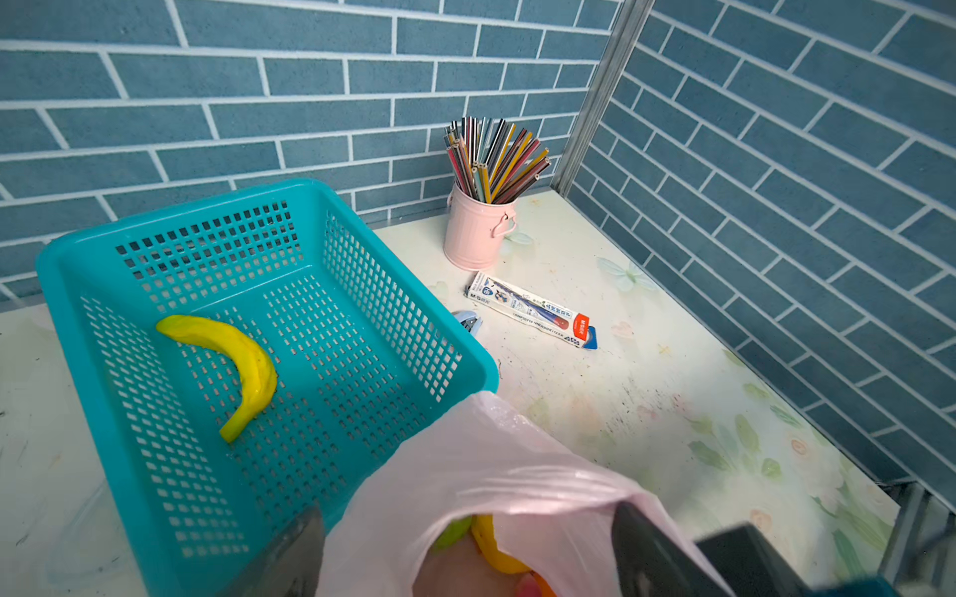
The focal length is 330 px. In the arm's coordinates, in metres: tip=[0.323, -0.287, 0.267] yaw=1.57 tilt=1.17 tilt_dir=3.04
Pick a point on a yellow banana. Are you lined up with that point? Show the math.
Yellow banana: pixel (204, 332)
Spot straight below the gripper: (395, 592)
Error right in the image ≈ -0.225 m
Error up in the image ≈ 0.204 m
Image right, in the arm's axes = (cos(yaw), sin(yaw)) = (cos(1.57), sin(1.57)) = (0.001, 1.000)
Image up, in the arm's axes = (-sin(yaw), cos(yaw)) = (-1.000, 0.001)
Move = error right · image right + error up · image up = -0.225 · (0.001, 1.000) + 0.204 · (-1.000, 0.001) = (-0.204, -0.225) m
Goal = tip + move = (0.323, -0.287) + (-0.204, -0.225) = (0.119, -0.512) m
Length of the move = √((-0.204)² + (-0.225)²) = 0.304 m
Lined up (within 0.02 m)? 0.304 ≥ 0.02, so no
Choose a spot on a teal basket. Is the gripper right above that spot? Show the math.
Teal basket: pixel (267, 259)
Spot straight below the gripper: (395, 592)
Error right in the image ≈ -0.203 m
Error up in the image ≈ 0.319 m
Image right, in the arm's axes = (cos(yaw), sin(yaw)) = (cos(1.57), sin(1.57)) = (0.001, 1.000)
Image up, in the arm's axes = (-sin(yaw), cos(yaw)) = (-1.000, 0.001)
Move = error right · image right + error up · image up = -0.203 · (0.001, 1.000) + 0.319 · (-1.000, 0.001) = (-0.319, -0.203) m
Goal = tip + move = (0.323, -0.287) + (-0.319, -0.203) = (0.004, -0.490) m
Length of the move = √((-0.319)² + (-0.203)²) = 0.378 m
Lined up (within 0.02 m)? 0.378 ≥ 0.02, so no
